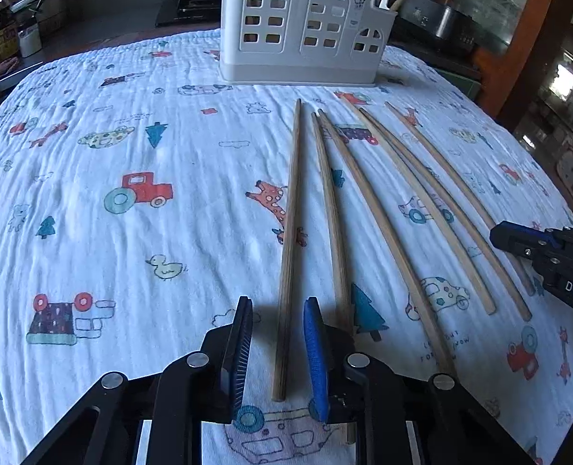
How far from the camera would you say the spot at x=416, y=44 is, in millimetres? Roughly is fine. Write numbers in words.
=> seven hundred thirty-eight millimetres
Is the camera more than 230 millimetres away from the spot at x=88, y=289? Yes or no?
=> no
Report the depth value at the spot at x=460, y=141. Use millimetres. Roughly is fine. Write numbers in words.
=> two hundred seventy-two millimetres
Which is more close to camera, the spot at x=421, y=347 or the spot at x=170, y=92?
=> the spot at x=421, y=347
